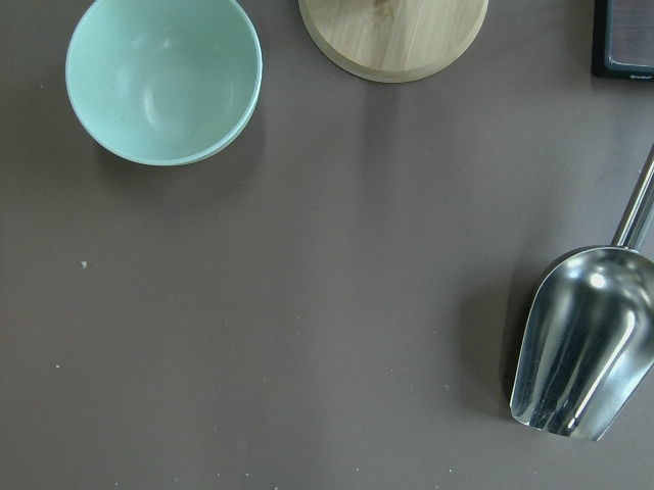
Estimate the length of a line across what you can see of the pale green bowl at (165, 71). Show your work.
Physical size: about 13.2 cm
Opposite edges: (66, 82), (260, 82)
Size in pixels = 260 - 66 = 194 px
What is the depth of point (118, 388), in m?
0.369
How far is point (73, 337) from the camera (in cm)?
37.1
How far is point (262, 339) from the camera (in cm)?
36.9
